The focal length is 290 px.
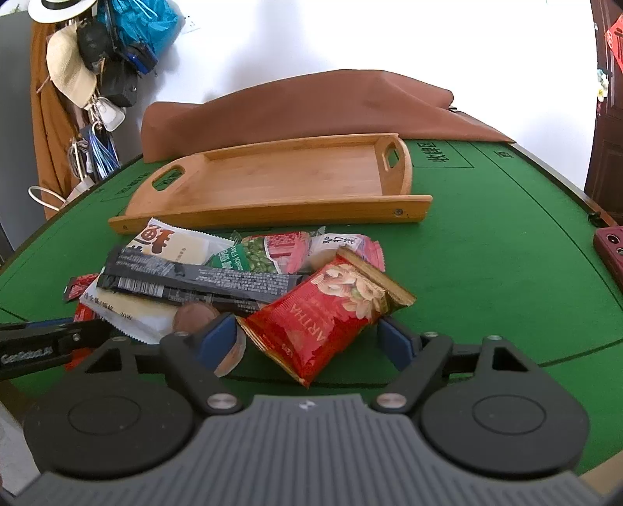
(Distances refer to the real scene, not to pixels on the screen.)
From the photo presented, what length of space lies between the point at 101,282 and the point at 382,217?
24.1cm

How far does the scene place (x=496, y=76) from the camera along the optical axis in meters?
0.755

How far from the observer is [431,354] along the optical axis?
78 mm

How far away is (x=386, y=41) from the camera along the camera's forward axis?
2.573 feet

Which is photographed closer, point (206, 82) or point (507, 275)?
point (507, 275)

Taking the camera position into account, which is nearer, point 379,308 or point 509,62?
point 379,308

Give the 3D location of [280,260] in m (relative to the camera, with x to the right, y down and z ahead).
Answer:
(-0.020, 0.010, 0.224)

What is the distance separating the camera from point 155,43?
30.03 inches

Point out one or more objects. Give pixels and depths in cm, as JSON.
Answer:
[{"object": "red nut pkt", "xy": [327, 315], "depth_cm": 12.9}]

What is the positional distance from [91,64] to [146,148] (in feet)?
1.407

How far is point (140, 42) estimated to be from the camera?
668mm

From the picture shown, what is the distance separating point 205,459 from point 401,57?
1094 millimetres

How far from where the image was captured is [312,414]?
53 millimetres

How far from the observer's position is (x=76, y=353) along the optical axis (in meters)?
0.137

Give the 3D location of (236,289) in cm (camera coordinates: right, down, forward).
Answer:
(-4.3, 2.6, 17.6)

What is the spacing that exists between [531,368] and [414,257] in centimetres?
16.4

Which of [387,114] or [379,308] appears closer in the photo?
[379,308]

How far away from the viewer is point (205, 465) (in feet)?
0.120
